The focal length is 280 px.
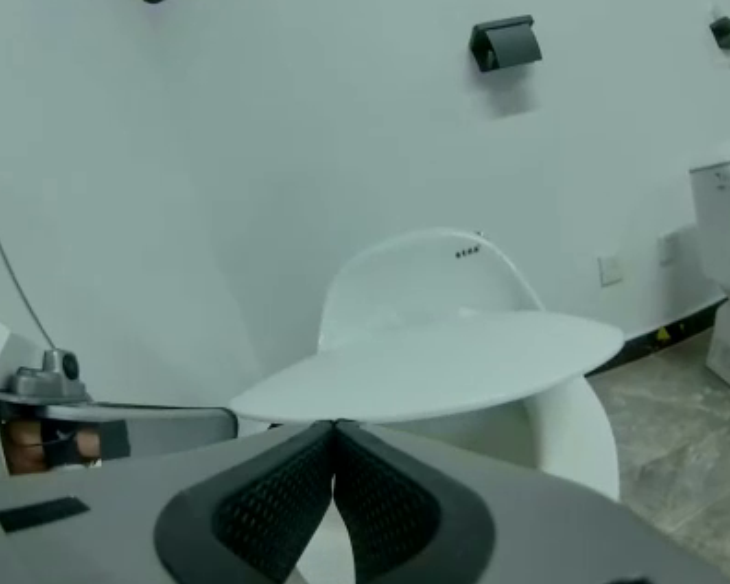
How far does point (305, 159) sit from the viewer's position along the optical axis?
79.7 cm

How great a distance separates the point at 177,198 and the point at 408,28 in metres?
0.934

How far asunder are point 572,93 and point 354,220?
75.6 cm

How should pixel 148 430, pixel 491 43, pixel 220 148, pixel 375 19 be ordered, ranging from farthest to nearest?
pixel 220 148, pixel 375 19, pixel 491 43, pixel 148 430

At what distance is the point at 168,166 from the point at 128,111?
0.243 m

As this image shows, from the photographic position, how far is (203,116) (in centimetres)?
81.8

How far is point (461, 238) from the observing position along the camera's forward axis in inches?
19.83

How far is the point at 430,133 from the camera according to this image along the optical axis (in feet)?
2.336

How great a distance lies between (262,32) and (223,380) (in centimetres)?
123.2

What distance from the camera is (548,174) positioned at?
0.677 m

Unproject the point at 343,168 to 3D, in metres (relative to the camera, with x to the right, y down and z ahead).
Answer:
(-0.060, -0.370, 0.784)

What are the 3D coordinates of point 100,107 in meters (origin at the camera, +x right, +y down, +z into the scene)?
(-0.800, -0.563, 0.528)

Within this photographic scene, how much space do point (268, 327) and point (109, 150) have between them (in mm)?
792

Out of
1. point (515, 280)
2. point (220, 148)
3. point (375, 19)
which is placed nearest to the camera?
point (515, 280)

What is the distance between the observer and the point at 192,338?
0.783 meters

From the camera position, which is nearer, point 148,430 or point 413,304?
point 148,430

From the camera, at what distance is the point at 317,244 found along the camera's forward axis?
86.1cm

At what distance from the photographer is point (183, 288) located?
2.579 feet

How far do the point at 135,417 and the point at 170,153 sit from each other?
42.23 inches

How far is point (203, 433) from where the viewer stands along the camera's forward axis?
136 mm

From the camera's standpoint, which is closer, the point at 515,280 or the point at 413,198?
the point at 515,280

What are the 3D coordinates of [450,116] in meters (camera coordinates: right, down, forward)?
(0.249, -0.486, 0.689)

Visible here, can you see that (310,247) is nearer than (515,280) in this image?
No
